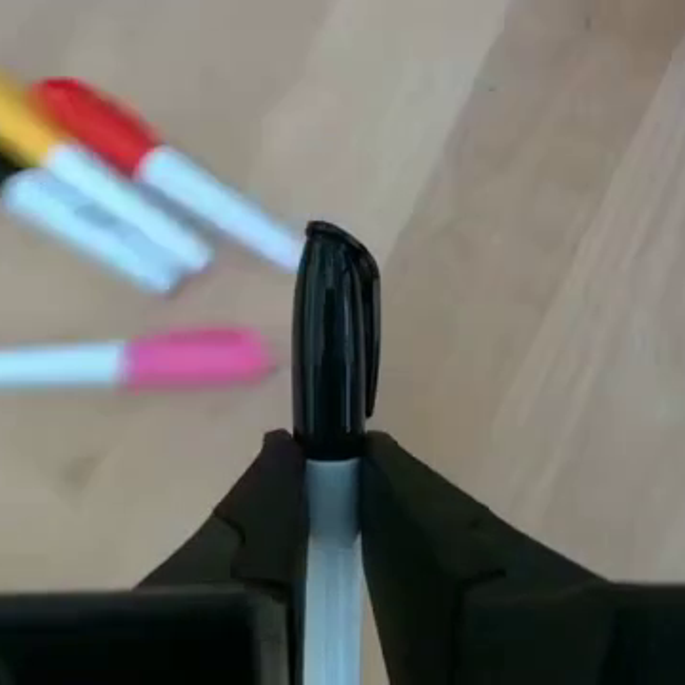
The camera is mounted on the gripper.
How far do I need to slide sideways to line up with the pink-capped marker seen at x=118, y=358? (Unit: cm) 4.9cm left
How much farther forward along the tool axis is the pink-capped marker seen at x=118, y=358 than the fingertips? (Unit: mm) 57mm
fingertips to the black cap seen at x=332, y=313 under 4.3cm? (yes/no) yes
